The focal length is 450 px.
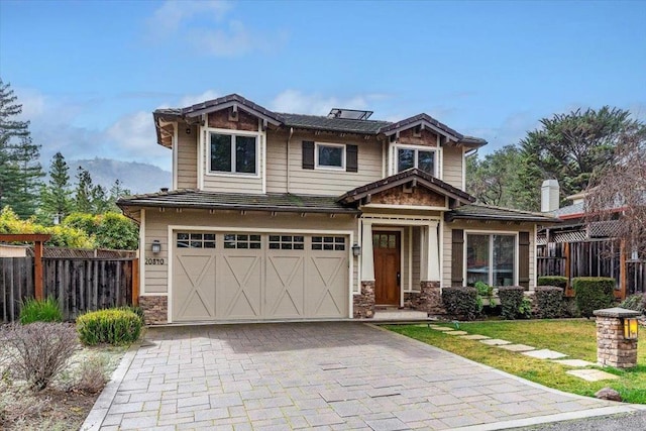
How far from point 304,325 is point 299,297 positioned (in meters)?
1.05

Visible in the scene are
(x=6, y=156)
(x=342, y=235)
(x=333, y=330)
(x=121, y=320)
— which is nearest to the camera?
(x=121, y=320)

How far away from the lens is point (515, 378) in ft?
20.7

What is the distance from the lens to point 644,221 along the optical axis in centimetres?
1191

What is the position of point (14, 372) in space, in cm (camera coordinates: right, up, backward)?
(-378, -193, -550)

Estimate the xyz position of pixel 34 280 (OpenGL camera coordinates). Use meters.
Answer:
(-6.73, -1.51, -10.49)

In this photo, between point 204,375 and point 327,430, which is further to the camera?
point 204,375

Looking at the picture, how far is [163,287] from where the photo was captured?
35.6 ft

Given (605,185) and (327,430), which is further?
(605,185)

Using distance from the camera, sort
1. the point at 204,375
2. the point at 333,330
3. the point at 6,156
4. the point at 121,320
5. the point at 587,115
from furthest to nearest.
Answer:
the point at 6,156 > the point at 587,115 > the point at 333,330 > the point at 121,320 > the point at 204,375

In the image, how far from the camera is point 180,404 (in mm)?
5133

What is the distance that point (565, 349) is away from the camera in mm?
8312

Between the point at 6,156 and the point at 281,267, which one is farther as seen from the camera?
the point at 6,156

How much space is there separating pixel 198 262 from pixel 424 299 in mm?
6269

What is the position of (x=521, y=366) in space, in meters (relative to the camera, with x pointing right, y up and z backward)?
(3.08, -2.35, -6.97)

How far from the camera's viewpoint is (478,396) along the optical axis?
5.49m

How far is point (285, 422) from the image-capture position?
4578 millimetres

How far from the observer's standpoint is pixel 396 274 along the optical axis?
1371 centimetres

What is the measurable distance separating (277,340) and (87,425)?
4.76 metres

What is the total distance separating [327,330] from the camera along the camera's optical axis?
1020 cm

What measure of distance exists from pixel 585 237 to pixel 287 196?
10.9 m

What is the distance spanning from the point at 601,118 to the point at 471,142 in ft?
75.5

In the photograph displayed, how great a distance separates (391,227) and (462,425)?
9.16m
